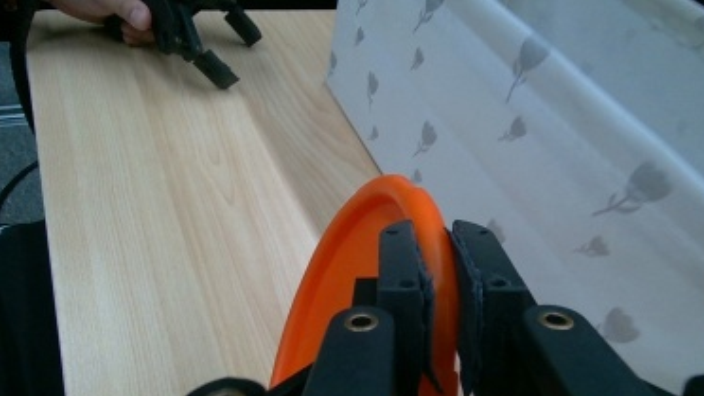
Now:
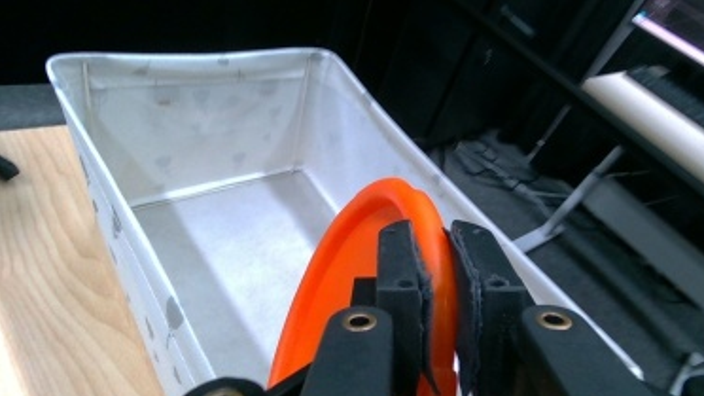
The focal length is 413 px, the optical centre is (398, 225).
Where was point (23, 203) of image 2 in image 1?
[265, 64]
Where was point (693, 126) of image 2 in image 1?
out of view
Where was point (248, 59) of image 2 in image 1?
out of view
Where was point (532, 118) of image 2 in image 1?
hidden
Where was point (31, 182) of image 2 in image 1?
[266, 49]
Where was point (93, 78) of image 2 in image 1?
out of view
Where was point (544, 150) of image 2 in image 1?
hidden
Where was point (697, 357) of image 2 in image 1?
out of view
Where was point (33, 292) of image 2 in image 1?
[285, 129]
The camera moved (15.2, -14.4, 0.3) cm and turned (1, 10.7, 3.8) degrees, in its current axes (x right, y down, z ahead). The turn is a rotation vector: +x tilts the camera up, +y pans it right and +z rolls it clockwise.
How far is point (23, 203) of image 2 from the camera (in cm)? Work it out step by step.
Same point in image 1: (265, 64)
Lens distortion: small
Corrected for the turn = (265, 64) rotated by (-1, -10.7, -3.8) degrees = (163, 71)
Disparity in x = 163 - 23 = 140 px
Pixels from centre = 163 - 398 = -235 px
Depth = (focal length * move right - pixels from centre * move ahead) / disparity = (413 * 15.2 - (-235) * 0.3) / 140 = (6277.6 - (-70.5)) / 140 = 6348.1 / 140 = 45.3 cm
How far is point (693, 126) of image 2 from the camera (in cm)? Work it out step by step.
Same point in image 1: out of view, so can't triangulate
Depth ~ 115.9 cm
